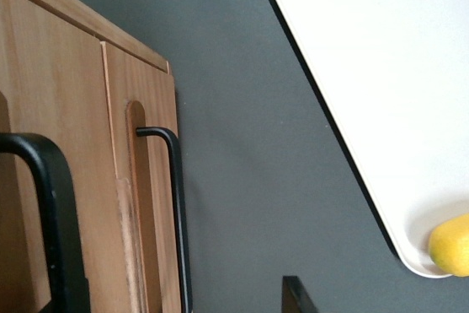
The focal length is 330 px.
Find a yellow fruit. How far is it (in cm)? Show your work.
Location: (449, 238)
Edge pixels: (448, 220), (448, 272)
Span in the image = 272 − 220 = 52 px
Actual span ≈ 4.9 cm
Depth = focal length × actual span ÷ span in the image = 330 × 4.9 ÷ 52 = 31.1 cm
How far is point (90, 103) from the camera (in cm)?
20.0
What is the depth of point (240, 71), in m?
0.361
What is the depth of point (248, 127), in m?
0.367
